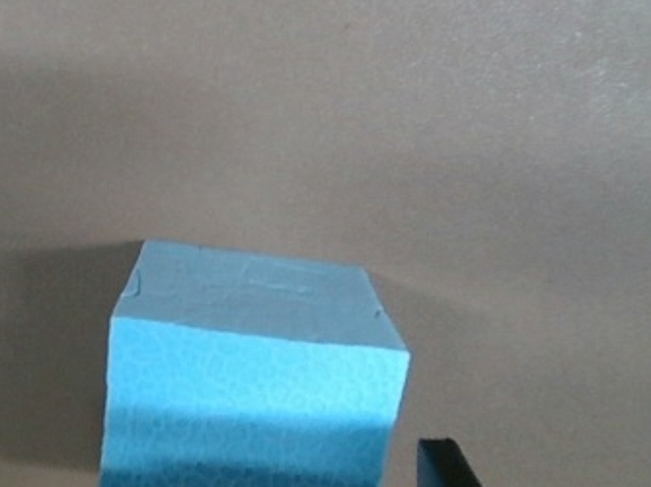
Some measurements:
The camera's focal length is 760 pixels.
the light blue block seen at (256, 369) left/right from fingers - 1.2 cm to the right
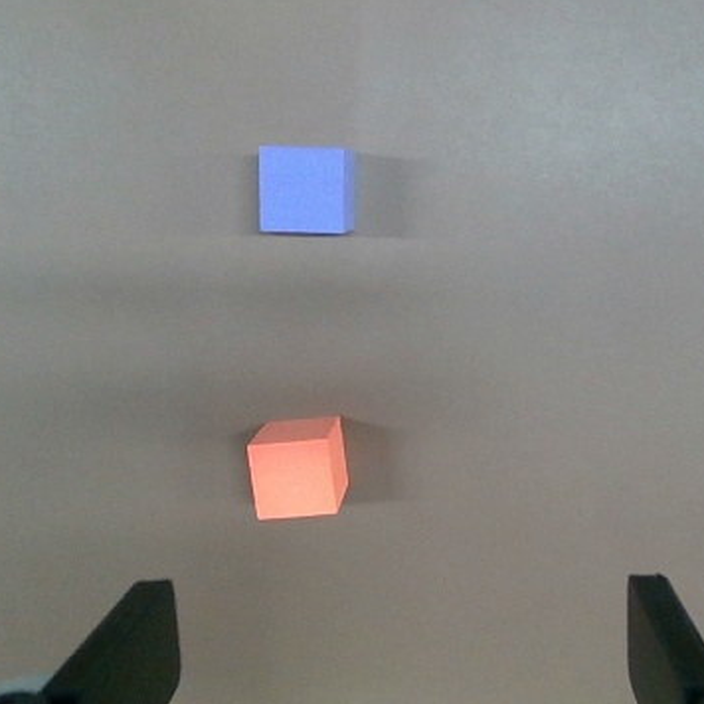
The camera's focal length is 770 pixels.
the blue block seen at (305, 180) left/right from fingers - 9.0 cm to the left
